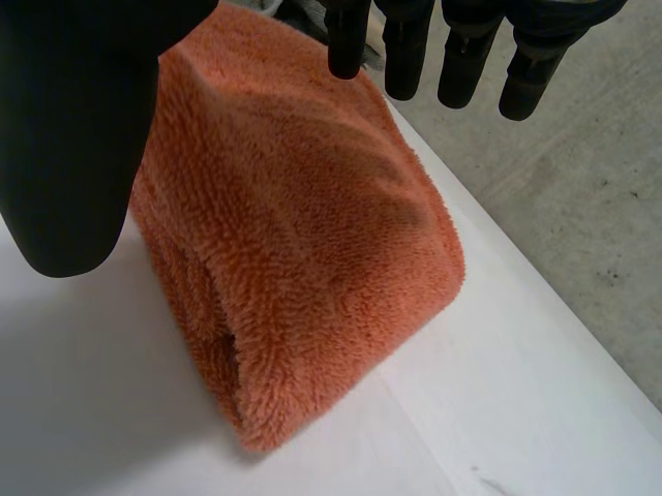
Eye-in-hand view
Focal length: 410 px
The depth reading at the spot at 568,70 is 24.0 inches.
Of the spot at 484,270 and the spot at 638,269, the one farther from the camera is the spot at 638,269.
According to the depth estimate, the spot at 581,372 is 16.3 inches from the camera.
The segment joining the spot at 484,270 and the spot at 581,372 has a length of 5.7 inches.
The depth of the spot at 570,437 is 11.1 inches.
